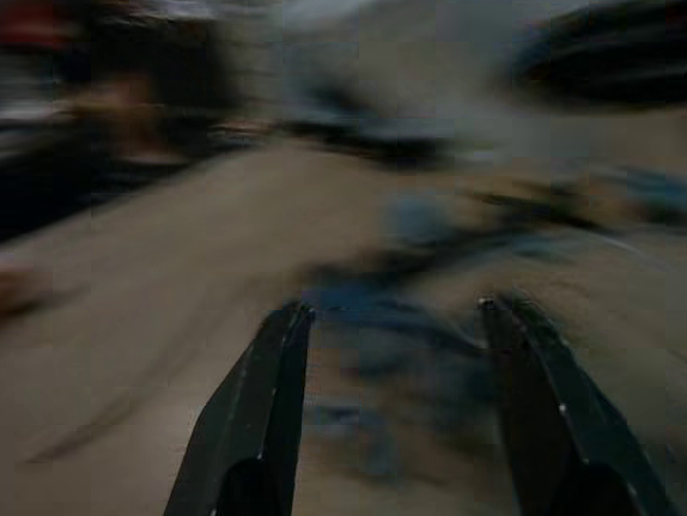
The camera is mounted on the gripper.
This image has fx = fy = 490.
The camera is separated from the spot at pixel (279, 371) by 79 millimeters.
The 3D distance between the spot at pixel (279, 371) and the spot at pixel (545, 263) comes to 346 millimeters.
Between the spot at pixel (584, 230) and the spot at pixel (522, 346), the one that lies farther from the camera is the spot at pixel (584, 230).
